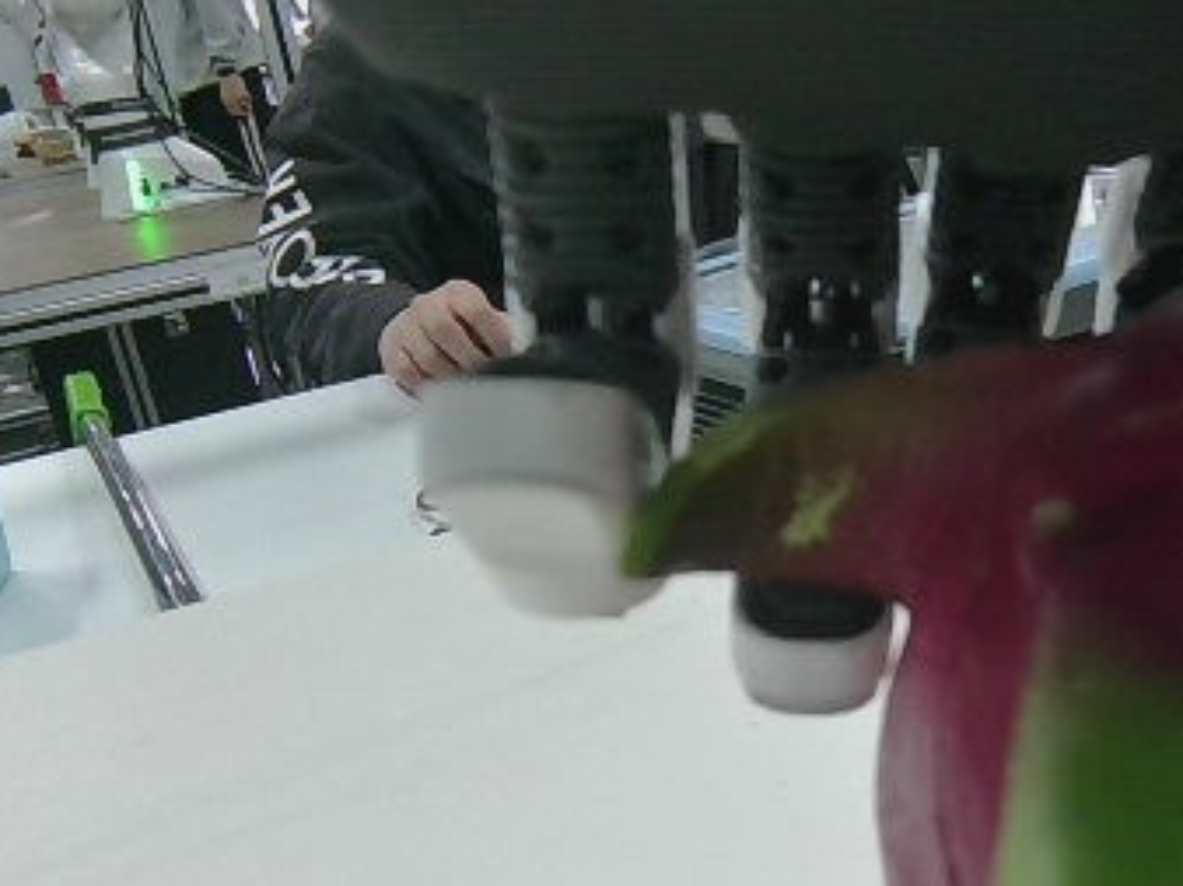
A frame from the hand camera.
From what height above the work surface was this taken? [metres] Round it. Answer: 0.15
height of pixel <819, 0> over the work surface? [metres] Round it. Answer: 0.14
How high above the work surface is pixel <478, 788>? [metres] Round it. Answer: 0.00
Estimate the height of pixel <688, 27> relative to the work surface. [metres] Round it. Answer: 0.14
